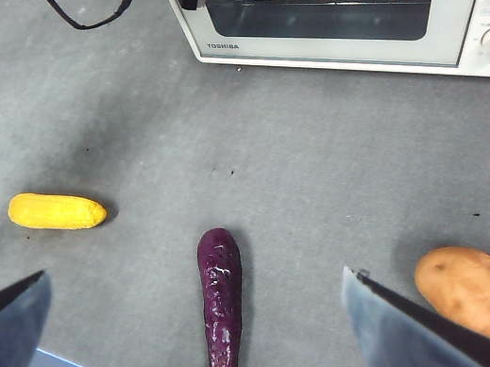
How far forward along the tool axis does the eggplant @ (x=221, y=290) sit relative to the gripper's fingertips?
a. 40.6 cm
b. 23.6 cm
b. 23.6 cm
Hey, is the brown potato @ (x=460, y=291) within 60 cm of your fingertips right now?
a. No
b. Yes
b. Yes
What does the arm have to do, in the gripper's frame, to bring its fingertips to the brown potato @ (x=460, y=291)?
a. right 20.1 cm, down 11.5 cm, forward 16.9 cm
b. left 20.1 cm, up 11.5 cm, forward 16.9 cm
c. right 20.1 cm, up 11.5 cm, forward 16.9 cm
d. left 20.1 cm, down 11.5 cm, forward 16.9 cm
a. right 20.1 cm, down 11.5 cm, forward 16.9 cm
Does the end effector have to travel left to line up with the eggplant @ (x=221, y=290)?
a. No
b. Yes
a. No
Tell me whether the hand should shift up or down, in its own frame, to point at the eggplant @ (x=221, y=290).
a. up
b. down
b. down
